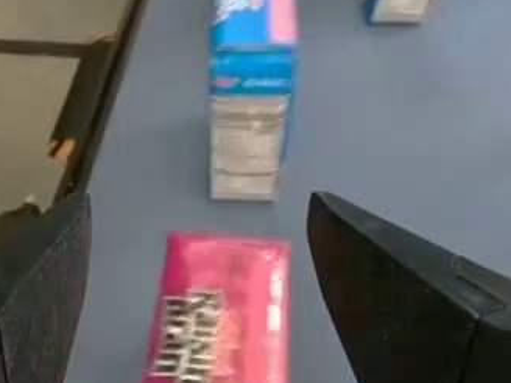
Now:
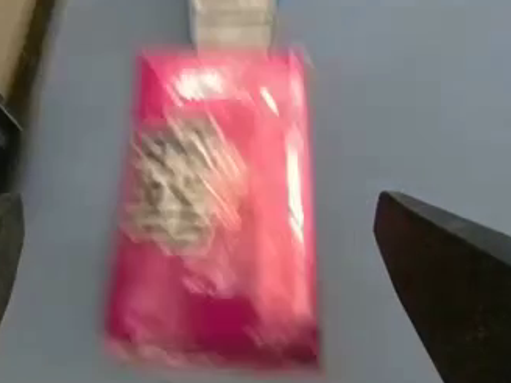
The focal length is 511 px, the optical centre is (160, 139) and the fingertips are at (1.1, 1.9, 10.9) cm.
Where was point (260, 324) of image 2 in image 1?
out of view
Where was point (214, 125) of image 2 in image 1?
[221, 296]
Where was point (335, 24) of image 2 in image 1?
[332, 177]
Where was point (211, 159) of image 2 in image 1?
[216, 321]
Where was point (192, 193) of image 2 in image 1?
[200, 346]
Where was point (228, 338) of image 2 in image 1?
out of view
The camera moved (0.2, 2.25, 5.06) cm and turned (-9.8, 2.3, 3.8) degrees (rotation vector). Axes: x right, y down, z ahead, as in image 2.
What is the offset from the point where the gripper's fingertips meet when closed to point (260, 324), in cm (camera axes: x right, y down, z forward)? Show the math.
In image 1: out of view, so can't triangulate
Depth by eye ~ 9.6 cm
Right of the camera = (x - centre x) * depth / focal length = (260 - 160) * 9.6 / 511 = 1.9 cm
Down from the camera = (y - centre y) * depth / focal length = (324 - 139) * 9.6 / 511 = 3.5 cm
From the fingertips = (right, down, depth) - fingertips = (1.9, 3.5, 9.6) - (1.1, 1.9, 10.9) = (0.8, 1.6, -1.3) cm
Would closing now pinch that exact spot? maybe
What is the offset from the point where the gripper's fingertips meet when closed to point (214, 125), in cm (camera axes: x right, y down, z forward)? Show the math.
In image 1: (221, 296)
Lens distortion: small
Without the rotation = (221, 296) rotated by (9.8, -2.3, -3.8) degrees = (205, 200)
Disparity in y = 200 - 125 = 75 px
Pixels from centre = 200 - 139 = 61 px
Depth = (focal length * move down - pixels from centre * move ahead) / disparity = (511 * 2.25 - 61 * 5.06) / 75 = (1149.75 - 308.66) / 75 = 841.09 / 75 = 11.2 cm
Right of the camera = (x - centre x) * depth / focal length = (214 - 160) * 11.2 / 511 = 1.2 cm
Down from the camera = (y - centre y) * depth / focal length = (125 - 139) * 11.2 / 511 = -0.3 cm
From the fingertips = (right, down, depth) - fingertips = (1.2, -0.3, 11.2) - (1.1, 1.9, 10.9) = (0.1, -2.2, 0.3) cm
Would closing now pinch that exact spot? no
